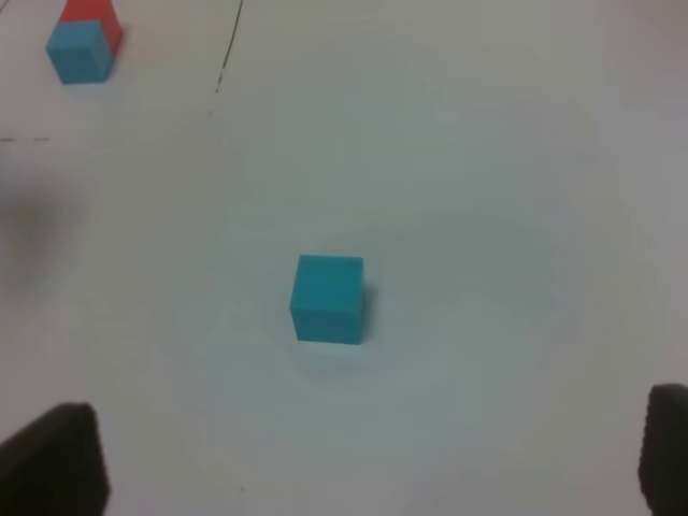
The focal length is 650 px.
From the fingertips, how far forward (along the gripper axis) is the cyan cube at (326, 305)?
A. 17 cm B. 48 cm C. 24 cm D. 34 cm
C. 24 cm
